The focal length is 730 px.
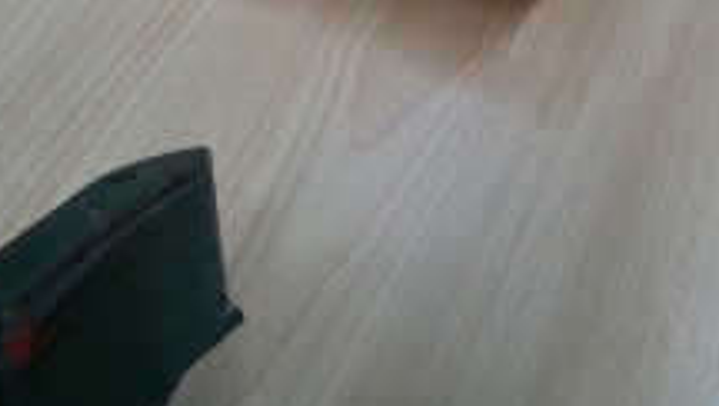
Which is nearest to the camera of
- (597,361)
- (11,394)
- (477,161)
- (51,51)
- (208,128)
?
(11,394)

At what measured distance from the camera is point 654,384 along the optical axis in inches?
4.23

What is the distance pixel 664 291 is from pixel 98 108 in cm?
12.3

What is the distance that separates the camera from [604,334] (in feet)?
0.37

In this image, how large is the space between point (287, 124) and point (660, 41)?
3.07 inches

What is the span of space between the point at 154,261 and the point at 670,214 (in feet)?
0.28

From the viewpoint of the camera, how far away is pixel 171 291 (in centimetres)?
8.5

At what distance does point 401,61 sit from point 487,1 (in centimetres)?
2.4

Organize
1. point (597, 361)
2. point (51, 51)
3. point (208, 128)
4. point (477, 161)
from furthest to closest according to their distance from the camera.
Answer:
1. point (51, 51)
2. point (208, 128)
3. point (477, 161)
4. point (597, 361)

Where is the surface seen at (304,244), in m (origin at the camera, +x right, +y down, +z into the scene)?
(-0.009, 0.007, 0.136)

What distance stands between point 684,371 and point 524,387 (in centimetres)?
2.5

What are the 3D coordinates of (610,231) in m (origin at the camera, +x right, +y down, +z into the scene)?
(0.044, 0.005, 0.121)

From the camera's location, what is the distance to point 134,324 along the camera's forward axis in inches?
3.12

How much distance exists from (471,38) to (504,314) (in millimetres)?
62

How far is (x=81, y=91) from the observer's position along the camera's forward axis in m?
0.17

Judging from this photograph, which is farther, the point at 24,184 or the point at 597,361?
the point at 24,184

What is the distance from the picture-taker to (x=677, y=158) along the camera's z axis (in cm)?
12.4

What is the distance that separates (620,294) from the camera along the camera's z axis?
0.12 metres

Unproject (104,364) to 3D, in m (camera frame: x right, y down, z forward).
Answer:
(-0.023, 0.015, 0.075)

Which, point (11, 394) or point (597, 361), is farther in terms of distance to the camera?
point (597, 361)

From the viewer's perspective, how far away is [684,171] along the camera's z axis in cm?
12.3

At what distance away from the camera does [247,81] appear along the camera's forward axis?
160 mm

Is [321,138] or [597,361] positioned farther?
[321,138]
